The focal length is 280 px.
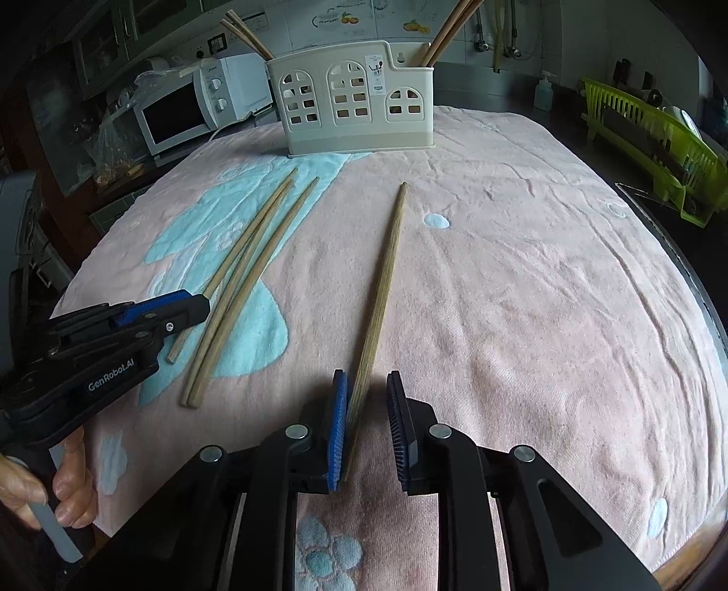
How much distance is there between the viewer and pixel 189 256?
0.716 feet

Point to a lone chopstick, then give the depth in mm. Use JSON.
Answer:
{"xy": [382, 282], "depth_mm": 167}

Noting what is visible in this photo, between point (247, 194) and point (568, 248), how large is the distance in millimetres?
319

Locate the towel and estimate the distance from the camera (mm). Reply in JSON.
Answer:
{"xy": [546, 272], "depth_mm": 160}

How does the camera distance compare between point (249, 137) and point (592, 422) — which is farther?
point (249, 137)

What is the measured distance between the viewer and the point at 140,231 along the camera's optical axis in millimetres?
277

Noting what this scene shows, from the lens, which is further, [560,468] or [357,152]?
[357,152]

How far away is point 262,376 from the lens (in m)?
0.139

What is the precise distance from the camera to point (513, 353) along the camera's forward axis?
0.425ft

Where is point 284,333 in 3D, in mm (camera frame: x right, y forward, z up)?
(-45, 155, -13)

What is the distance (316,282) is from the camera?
17.6 cm

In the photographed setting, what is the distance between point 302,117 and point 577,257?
0.331m

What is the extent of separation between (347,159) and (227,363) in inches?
10.27

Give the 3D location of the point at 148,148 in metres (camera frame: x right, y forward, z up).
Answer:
(-0.821, 0.699, 0.619)

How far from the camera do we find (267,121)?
800mm

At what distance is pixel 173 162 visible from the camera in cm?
61.0

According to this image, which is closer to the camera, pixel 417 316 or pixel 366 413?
pixel 366 413

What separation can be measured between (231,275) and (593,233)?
1.002 feet

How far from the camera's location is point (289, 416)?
0.407 ft
